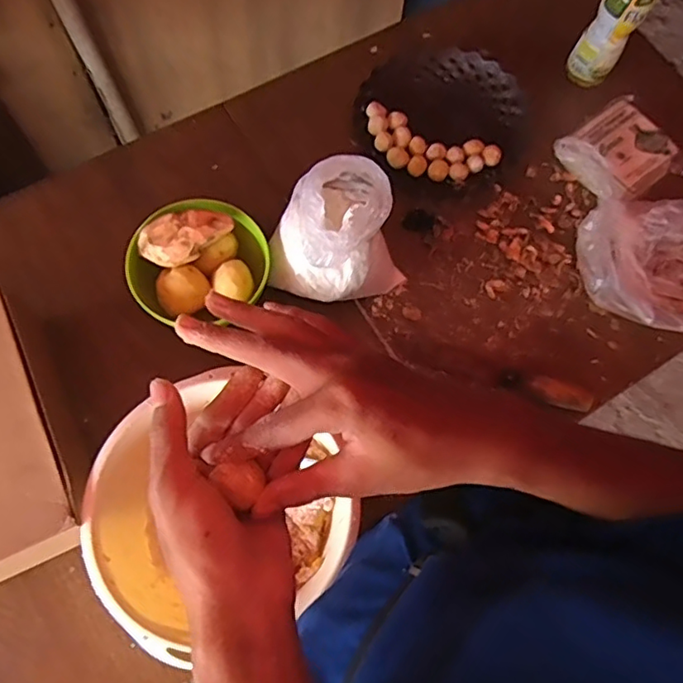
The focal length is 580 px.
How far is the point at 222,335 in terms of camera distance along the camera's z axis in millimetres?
312

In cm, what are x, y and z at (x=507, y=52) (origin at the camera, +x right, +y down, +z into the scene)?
(26.5, -46.1, 92.6)

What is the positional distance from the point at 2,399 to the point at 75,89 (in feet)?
3.147

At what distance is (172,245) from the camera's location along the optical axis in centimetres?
61.4

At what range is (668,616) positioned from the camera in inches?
8.52

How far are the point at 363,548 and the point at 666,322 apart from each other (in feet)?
1.587

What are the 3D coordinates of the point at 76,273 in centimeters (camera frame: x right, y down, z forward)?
(-32.0, -8.2, 70.1)

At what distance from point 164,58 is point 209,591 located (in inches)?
51.61

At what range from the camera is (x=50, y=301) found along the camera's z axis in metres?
0.682

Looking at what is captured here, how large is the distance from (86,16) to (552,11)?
833 millimetres

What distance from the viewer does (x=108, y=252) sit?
0.715 metres

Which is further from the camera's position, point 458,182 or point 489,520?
point 458,182

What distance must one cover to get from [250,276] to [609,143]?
511 millimetres

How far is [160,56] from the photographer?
1.279m

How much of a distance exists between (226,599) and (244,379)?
11.3 centimetres

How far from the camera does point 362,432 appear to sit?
29.5 centimetres

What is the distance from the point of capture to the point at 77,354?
0.664m

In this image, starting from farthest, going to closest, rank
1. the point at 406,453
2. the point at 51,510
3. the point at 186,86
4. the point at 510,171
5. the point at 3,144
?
1. the point at 186,86
2. the point at 3,144
3. the point at 510,171
4. the point at 51,510
5. the point at 406,453

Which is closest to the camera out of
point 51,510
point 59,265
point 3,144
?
point 51,510

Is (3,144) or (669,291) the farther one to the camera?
(3,144)

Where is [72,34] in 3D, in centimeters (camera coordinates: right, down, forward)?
(-50.3, -57.4, 108.4)

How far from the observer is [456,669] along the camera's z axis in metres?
0.275
